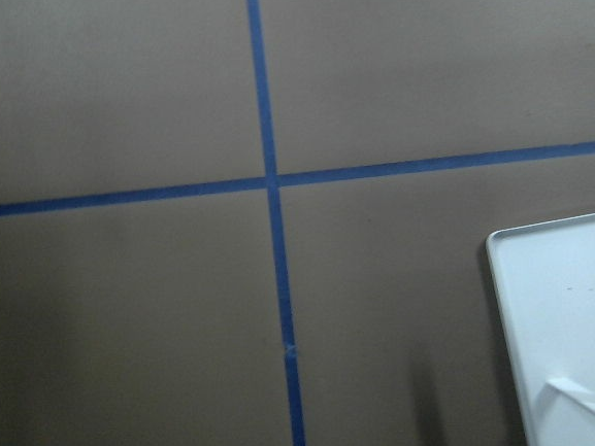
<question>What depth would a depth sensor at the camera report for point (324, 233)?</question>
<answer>377 millimetres.</answer>
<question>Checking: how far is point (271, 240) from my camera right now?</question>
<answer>379 millimetres.</answer>
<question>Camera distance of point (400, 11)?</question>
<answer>384 millimetres.</answer>
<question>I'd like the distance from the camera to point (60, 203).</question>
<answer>392 millimetres.</answer>
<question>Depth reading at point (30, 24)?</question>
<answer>404 millimetres.</answer>
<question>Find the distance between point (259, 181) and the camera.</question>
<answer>383 millimetres.</answer>
